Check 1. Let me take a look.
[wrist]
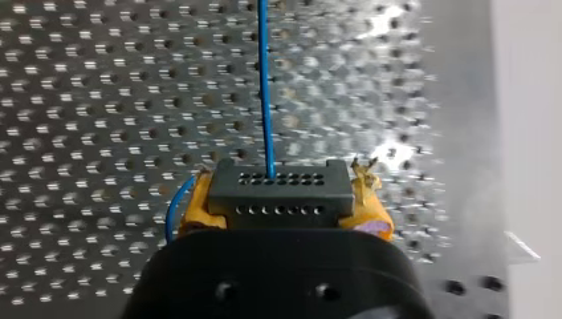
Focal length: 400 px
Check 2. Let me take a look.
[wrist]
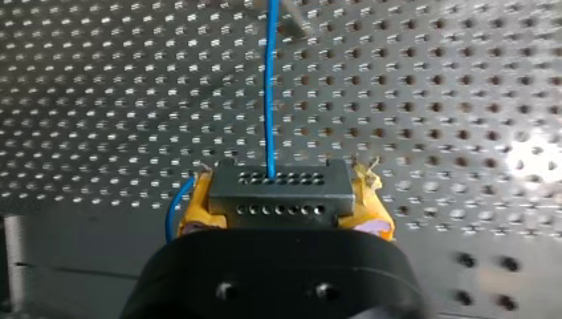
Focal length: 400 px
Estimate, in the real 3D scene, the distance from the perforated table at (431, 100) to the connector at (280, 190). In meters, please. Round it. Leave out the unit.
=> 0.23
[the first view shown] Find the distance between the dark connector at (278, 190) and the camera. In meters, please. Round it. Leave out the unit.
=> 0.12
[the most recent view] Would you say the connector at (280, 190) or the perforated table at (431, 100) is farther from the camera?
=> perforated table
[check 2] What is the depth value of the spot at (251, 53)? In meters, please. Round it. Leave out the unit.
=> 0.34
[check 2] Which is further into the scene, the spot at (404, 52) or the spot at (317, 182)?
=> spot at (404, 52)
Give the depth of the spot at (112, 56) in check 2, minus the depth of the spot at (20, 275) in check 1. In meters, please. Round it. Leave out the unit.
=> 0.07
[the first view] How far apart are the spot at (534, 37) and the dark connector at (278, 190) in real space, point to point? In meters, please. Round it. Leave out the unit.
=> 0.30
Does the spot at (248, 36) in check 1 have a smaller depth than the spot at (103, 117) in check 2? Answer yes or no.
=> yes
